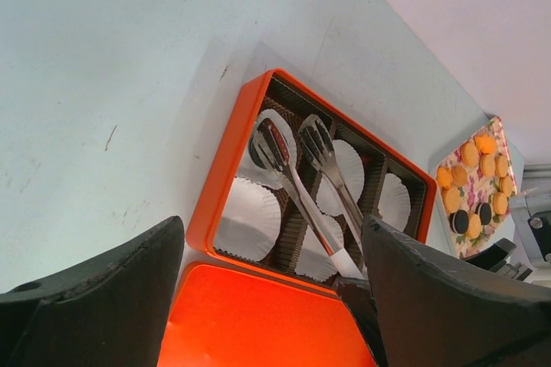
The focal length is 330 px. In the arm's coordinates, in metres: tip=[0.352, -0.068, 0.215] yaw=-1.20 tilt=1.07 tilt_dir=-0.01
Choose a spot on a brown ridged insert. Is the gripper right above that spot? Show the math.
Brown ridged insert: at (286, 99)
Going straight down, the gripper lands at: (155, 214)
Offset right in the picture: about 0.138 m
Offset up in the picture: about 0.131 m
Picture right, in the arm's axes = (cos(yaw), sin(yaw)) = (cos(-1.20), sin(-1.20)) = (0.362, -0.932)
Picture up, in the arm's axes = (-sin(yaw), cos(yaw)) = (0.932, 0.362)
Move = offset right * picture right + offset up * picture up = 0.138 * (0.362, -0.932) + 0.131 * (0.932, 0.362) = (0.172, -0.081) m
Target = tip + move = (0.352, -0.068) + (0.172, -0.081) = (0.524, -0.149) m
Length of the move = sqrt(0.172^2 + (-0.081)^2) = 0.190 m
Lined up (within 0.02 m)? 0.190 >= 0.02, so no
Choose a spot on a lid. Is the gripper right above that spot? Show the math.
Lid: at (245, 321)
Going straight down, the gripper lands at: (155, 214)
Offset right in the picture: about 0.101 m
Offset up in the picture: about -0.121 m
Picture right, in the arm's axes = (cos(yaw), sin(yaw)) = (cos(-1.20), sin(-1.20)) = (0.362, -0.932)
Picture up, in the arm's axes = (-sin(yaw), cos(yaw)) = (0.932, 0.362)
Move = offset right * picture right + offset up * picture up = 0.101 * (0.362, -0.932) + (-0.121) * (0.932, 0.362) = (-0.076, -0.138) m
Target = tip + move = (0.352, -0.068) + (-0.076, -0.138) = (0.276, -0.206) m
Length of the move = sqrt((-0.076)^2 + (-0.138)^2) = 0.158 m
Lined up (within 0.02 m)? 0.158 >= 0.02, so no
